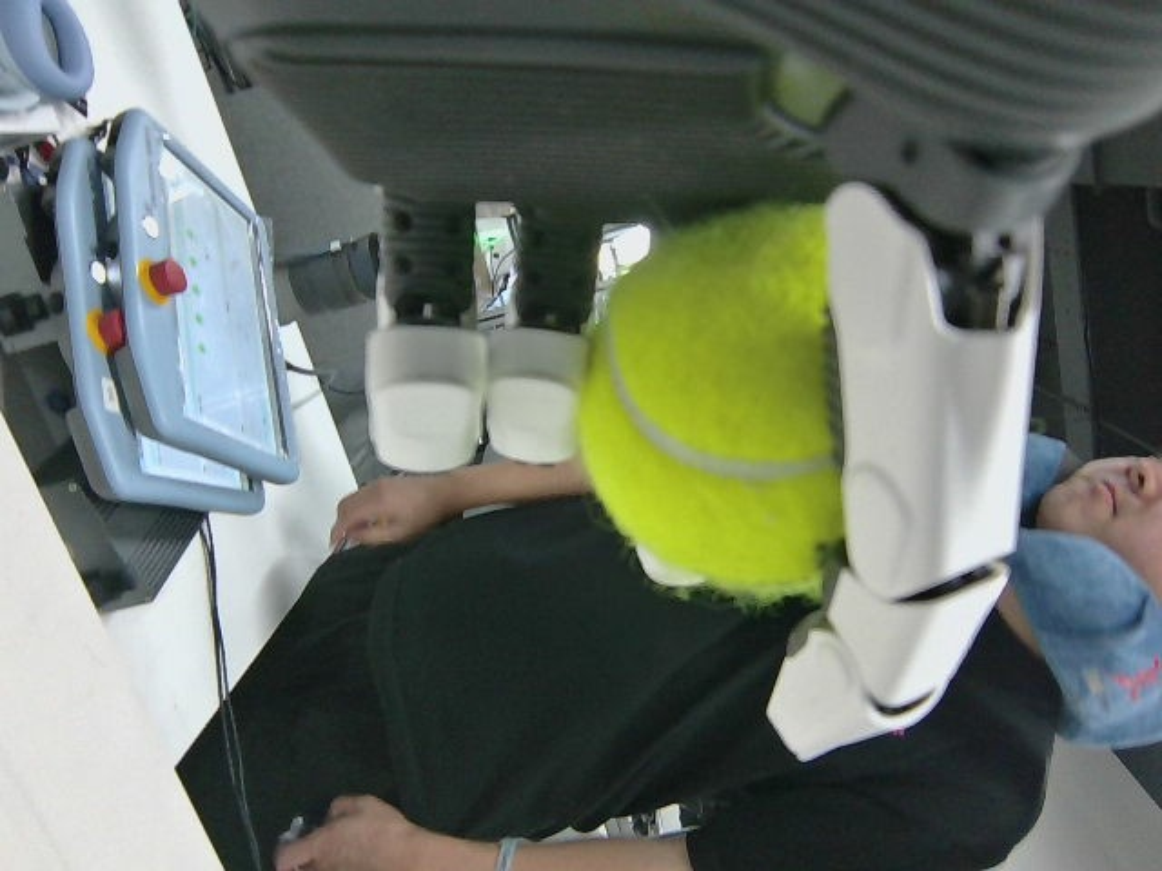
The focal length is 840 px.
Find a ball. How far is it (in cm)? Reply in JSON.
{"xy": [709, 430], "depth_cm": 10.5}
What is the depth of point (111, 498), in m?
0.651
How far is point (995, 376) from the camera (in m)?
0.076
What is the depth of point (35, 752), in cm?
49.3
